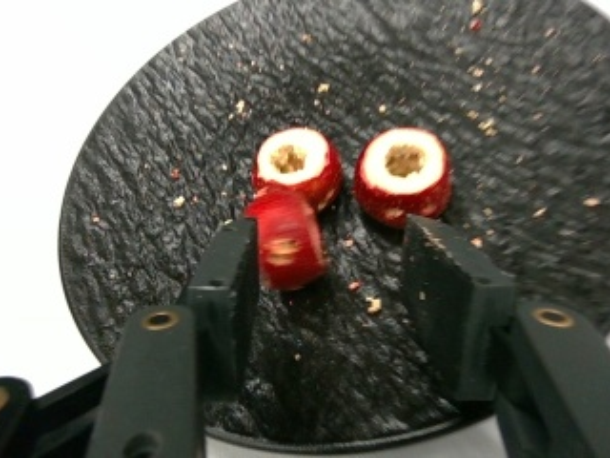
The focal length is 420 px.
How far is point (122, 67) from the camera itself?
252mm

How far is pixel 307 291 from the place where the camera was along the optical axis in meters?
0.128

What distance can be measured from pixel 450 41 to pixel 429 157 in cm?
7.4

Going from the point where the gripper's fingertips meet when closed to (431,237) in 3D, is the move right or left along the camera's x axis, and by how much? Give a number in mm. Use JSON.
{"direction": "right", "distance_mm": 18}

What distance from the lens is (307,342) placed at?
0.378 feet

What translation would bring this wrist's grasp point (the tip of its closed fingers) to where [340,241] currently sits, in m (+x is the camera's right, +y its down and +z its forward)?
(0.004, -0.002, 0.024)

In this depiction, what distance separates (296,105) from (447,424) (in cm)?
13.4

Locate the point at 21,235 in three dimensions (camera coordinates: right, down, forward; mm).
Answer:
(-135, 3, 194)

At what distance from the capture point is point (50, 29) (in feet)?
1.021

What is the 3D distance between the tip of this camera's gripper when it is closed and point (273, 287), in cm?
2.4

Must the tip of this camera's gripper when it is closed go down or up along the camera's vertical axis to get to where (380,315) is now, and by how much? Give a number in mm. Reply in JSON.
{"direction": "down", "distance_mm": 18}

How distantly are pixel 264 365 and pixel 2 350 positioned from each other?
118 millimetres

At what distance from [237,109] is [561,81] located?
12.5 cm

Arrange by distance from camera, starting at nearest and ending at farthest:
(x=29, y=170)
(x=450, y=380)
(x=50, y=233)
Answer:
(x=450, y=380) < (x=50, y=233) < (x=29, y=170)

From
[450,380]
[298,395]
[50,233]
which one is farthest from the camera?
[50,233]

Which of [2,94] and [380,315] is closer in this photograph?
[380,315]

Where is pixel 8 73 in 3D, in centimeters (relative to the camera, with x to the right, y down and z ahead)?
(-21.1, -11.0, 29.0)

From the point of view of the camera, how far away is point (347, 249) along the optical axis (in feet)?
0.439

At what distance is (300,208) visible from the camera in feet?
0.335

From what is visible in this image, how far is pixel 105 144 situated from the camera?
179 millimetres

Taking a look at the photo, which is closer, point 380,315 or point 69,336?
point 380,315

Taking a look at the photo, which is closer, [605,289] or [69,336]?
[605,289]

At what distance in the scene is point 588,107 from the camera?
5.10 inches

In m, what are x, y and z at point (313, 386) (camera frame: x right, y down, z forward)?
(0.002, 0.040, 0.105)

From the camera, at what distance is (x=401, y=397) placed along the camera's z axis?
0.316 feet

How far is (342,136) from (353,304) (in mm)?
71

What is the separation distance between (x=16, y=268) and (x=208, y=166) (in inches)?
3.97
